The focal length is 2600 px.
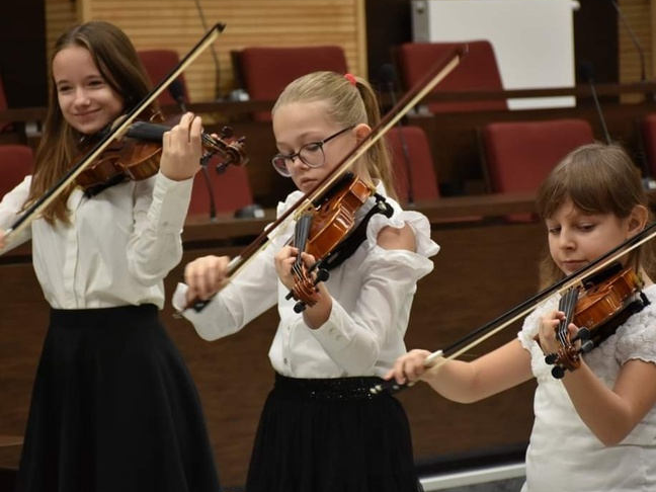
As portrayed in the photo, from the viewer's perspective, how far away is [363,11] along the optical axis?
38.2 feet

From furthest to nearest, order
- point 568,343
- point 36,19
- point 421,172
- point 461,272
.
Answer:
point 36,19
point 421,172
point 461,272
point 568,343

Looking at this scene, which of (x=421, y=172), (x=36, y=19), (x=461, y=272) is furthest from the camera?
(x=36, y=19)

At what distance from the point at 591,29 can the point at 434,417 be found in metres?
6.78

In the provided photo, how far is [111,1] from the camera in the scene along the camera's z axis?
34.1 feet

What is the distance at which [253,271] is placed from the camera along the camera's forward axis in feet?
12.7

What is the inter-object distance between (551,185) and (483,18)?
336 inches

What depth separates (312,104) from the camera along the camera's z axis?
3.67 meters

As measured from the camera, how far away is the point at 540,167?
880 centimetres

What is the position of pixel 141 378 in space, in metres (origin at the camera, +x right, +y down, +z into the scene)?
(-0.31, 0.22, 4.34)

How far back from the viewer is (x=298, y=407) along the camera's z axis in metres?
3.73

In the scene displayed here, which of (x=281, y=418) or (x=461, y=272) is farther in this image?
(x=461, y=272)

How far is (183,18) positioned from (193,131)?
22.7 ft

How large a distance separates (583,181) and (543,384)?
317mm

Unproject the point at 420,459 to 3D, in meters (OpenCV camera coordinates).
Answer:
(0.25, 0.57, 6.94)

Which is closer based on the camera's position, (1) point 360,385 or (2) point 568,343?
(2) point 568,343

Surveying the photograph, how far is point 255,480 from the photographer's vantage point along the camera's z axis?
376 centimetres

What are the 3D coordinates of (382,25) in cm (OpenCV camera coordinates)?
(25, -104, 1224)

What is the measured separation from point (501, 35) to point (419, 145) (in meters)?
3.75

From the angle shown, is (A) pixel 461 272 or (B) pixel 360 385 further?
(A) pixel 461 272

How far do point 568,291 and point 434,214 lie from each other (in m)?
3.87

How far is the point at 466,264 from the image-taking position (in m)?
7.07

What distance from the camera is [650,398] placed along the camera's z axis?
343 cm
